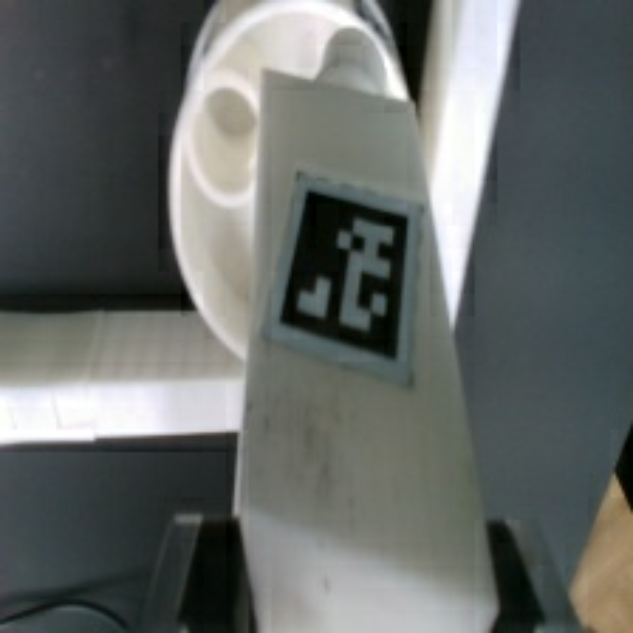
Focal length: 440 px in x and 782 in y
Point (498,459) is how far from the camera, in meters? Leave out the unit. 0.298
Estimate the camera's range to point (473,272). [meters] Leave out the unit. 0.240
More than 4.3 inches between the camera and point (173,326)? Yep
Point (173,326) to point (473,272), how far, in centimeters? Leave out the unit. 15.7
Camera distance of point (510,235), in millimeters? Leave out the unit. 233
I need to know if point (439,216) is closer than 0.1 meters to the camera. Nope
